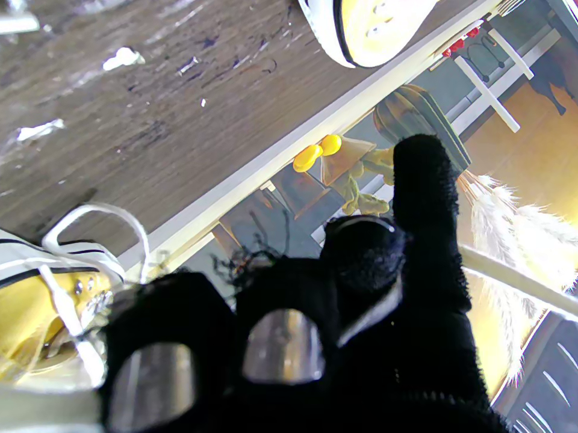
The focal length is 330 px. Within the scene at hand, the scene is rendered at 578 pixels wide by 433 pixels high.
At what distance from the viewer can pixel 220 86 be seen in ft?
0.639

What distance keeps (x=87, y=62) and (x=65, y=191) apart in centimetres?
9.5

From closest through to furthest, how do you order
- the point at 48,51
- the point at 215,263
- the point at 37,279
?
the point at 48,51
the point at 37,279
the point at 215,263

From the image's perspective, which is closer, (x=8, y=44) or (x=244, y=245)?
(x=8, y=44)

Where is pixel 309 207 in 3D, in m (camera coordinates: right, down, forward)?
(0.032, -0.014, 0.495)

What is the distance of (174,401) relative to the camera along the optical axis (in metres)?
0.069

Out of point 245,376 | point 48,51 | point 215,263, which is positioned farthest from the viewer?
point 215,263

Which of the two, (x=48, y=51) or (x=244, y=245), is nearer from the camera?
(x=48, y=51)

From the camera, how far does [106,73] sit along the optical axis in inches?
4.97

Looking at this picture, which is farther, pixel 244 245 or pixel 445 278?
pixel 244 245

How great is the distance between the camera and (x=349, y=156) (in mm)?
518

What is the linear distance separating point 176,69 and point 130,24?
1.52 inches

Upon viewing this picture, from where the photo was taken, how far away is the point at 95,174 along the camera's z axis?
0.625 ft

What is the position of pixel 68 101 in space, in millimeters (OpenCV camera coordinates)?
(-79, -41, 127)

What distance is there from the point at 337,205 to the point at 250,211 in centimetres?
13.0

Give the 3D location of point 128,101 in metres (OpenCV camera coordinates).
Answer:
(-0.069, -0.050, 0.151)

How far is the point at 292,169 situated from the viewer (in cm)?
49.7

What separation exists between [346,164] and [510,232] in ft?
1.162

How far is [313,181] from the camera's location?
50.3 centimetres

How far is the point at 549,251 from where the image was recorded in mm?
591

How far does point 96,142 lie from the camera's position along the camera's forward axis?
16.3cm

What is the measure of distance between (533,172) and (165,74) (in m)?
0.719

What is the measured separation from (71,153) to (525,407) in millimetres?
702
